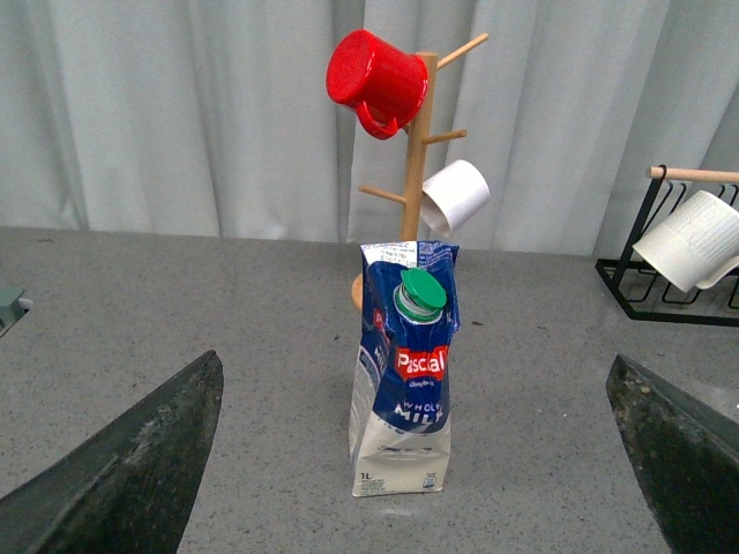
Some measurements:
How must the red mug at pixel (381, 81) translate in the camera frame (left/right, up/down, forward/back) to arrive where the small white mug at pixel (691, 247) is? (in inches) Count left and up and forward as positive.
[-14.0, -5.3, 4.7]
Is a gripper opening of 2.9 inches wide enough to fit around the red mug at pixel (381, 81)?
No
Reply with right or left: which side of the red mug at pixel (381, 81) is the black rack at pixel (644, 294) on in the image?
right
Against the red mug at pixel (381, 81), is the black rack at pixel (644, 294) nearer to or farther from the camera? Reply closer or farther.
farther
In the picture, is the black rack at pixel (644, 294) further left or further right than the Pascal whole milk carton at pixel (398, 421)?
right
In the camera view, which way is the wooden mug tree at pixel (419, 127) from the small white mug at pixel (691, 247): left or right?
left
